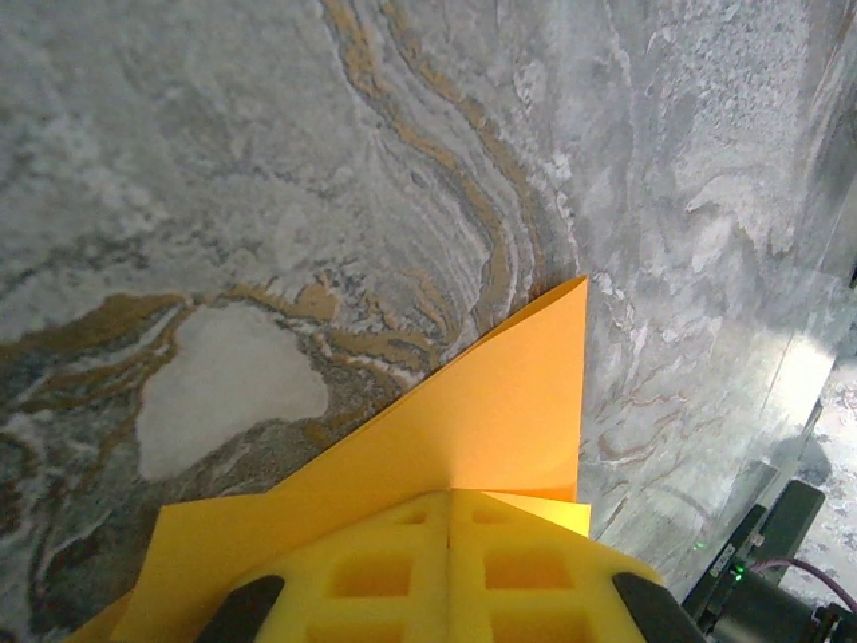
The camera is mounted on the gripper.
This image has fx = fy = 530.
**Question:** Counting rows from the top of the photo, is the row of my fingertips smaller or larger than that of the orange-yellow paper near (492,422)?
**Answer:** larger

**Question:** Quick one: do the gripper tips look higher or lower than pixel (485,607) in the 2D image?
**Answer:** higher

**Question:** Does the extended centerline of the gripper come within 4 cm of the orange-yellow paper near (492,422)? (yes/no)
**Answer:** yes

